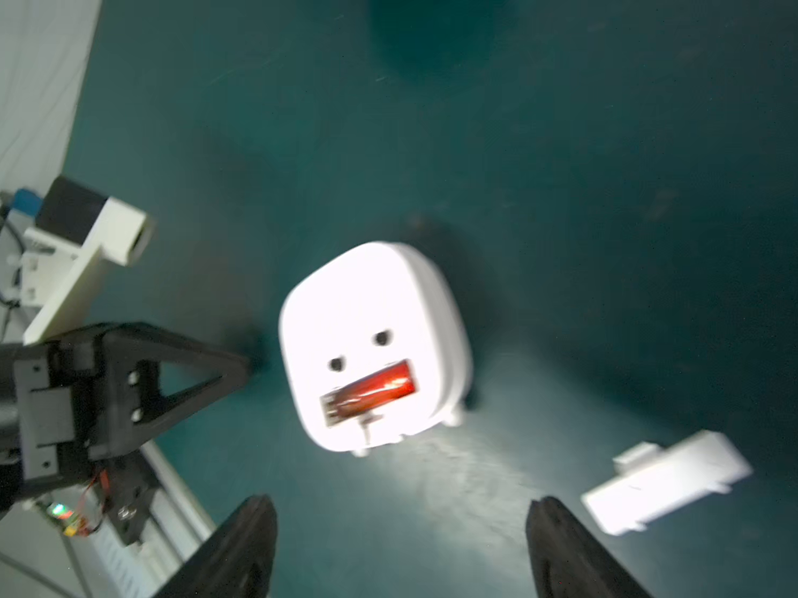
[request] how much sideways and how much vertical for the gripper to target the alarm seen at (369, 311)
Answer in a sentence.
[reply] For the TCP to aim directly at the alarm, the required in-plane correction is 1.5 cm left and 1.0 cm up.
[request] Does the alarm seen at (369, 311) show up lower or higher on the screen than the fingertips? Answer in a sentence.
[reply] In the 2D image, the alarm seen at (369, 311) appears higher than the fingertips.
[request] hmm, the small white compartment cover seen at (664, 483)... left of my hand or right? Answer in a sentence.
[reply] Horizontally, the small white compartment cover is offset from the gripper to the right.
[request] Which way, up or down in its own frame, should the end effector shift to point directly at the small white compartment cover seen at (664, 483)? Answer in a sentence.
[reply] For pointing at the small white compartment cover seen at (664, 483), the required vertical shift in the gripper's own frame is down.
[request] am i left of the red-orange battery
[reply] no
